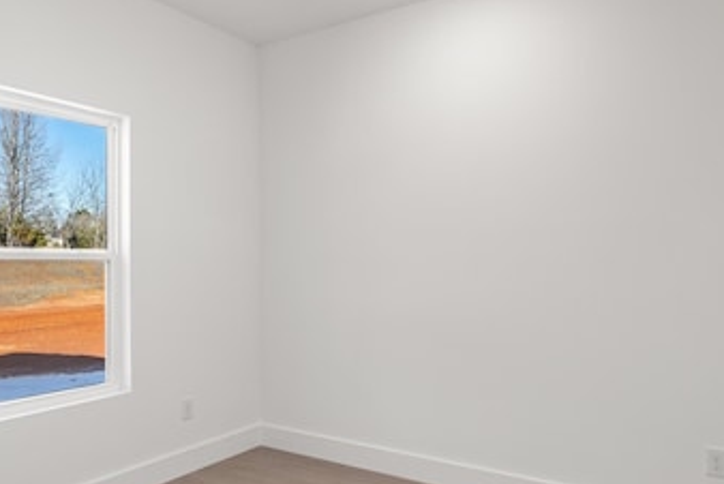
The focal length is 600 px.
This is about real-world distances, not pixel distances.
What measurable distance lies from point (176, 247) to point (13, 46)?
140 cm

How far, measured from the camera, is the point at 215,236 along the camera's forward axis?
12.9ft

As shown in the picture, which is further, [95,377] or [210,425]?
[210,425]

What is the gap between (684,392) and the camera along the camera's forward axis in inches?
115

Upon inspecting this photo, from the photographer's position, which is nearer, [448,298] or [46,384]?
[46,384]

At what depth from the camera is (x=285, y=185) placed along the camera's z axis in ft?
13.8

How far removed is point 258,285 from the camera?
14.1 feet

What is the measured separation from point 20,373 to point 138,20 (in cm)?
208

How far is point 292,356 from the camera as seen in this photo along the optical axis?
4.13 metres

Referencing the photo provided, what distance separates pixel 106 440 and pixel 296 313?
1.50 meters

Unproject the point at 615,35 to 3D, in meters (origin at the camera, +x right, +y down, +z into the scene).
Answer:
(1.23, -1.01, 3.16)

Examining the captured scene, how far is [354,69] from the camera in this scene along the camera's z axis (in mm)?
3943

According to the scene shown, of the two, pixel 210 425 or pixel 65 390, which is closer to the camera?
pixel 65 390

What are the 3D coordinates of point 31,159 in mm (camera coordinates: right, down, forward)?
(-1724, -423, 2991)

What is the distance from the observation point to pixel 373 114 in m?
3.86

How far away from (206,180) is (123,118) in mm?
696

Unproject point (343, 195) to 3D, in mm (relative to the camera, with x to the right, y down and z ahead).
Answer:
(-139, -291, 3960)

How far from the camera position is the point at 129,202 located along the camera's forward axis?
3.36 m

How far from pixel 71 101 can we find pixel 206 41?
1.17 meters

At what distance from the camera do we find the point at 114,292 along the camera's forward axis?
334cm

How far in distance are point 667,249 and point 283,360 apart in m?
2.44
